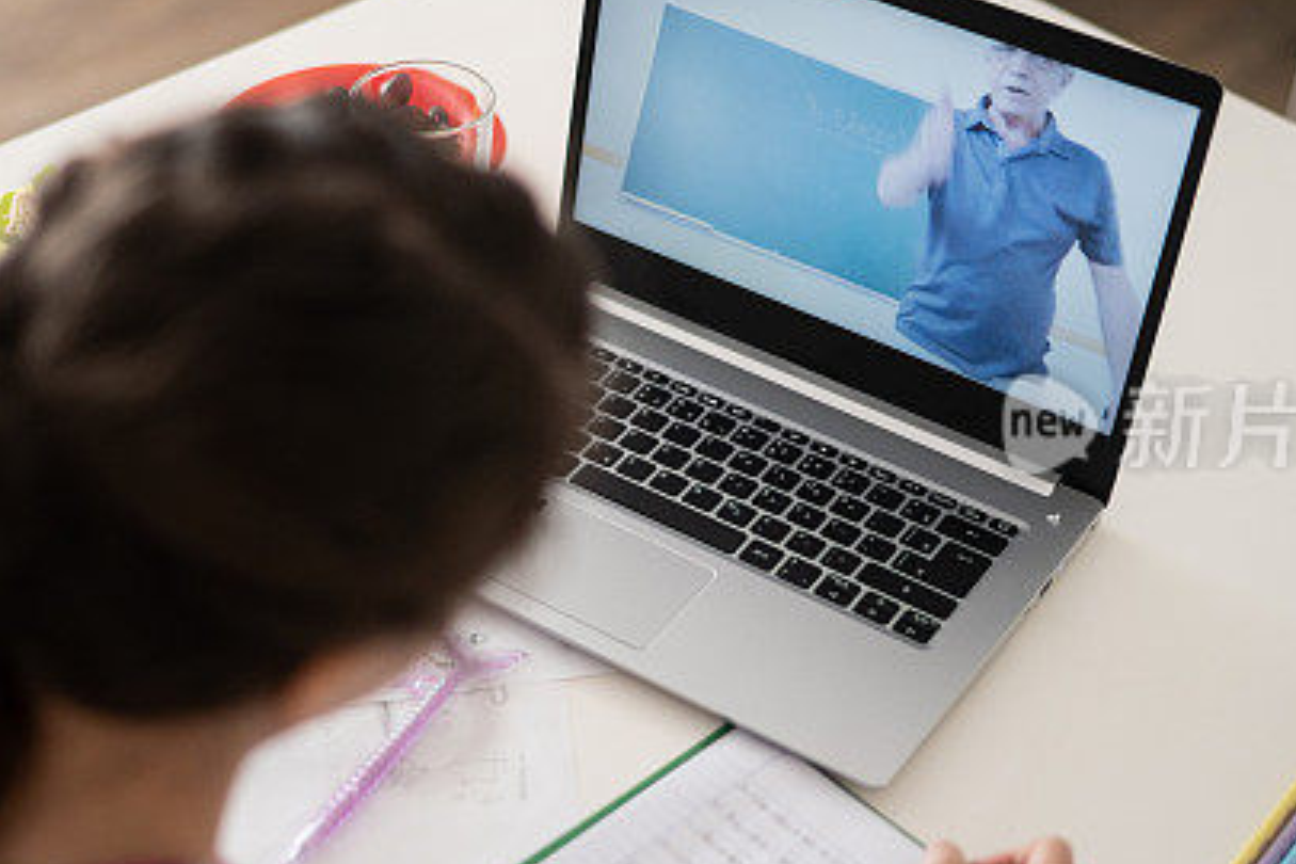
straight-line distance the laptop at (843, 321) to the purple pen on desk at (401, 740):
0.34 meters
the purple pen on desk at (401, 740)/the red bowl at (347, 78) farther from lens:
The red bowl
